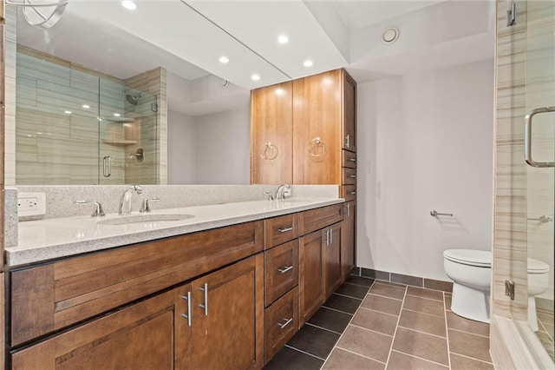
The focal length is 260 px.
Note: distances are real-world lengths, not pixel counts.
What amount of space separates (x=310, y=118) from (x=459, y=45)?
130cm

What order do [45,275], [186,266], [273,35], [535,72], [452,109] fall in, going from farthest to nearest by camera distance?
1. [452,109]
2. [273,35]
3. [535,72]
4. [186,266]
5. [45,275]

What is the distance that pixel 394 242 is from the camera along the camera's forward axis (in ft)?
8.43

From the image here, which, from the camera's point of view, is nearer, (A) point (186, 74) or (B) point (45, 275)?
(B) point (45, 275)

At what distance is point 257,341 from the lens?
3.98ft

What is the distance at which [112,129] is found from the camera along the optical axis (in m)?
1.21

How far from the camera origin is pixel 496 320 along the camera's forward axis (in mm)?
1429

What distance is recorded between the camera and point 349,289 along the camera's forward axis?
7.76ft

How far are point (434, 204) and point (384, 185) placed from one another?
1.55ft

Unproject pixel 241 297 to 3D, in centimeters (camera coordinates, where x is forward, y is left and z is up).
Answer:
(112, 16, -49)

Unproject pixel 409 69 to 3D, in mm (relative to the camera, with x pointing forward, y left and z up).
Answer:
(2395, -1238, 1084)

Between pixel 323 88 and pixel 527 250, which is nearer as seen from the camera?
pixel 527 250

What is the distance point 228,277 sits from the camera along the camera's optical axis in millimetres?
1045

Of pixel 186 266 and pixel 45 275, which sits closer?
pixel 45 275

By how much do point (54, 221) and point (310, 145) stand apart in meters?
2.03

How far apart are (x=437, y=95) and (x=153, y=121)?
7.94 ft

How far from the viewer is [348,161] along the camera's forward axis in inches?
98.9

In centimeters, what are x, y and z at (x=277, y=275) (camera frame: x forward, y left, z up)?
(139, 0, -49)

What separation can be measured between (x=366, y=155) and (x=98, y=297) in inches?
100

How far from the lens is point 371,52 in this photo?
2.27 meters

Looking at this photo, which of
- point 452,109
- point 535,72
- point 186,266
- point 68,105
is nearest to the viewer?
point 186,266

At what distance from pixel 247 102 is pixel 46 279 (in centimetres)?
191

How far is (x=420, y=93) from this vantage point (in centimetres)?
245
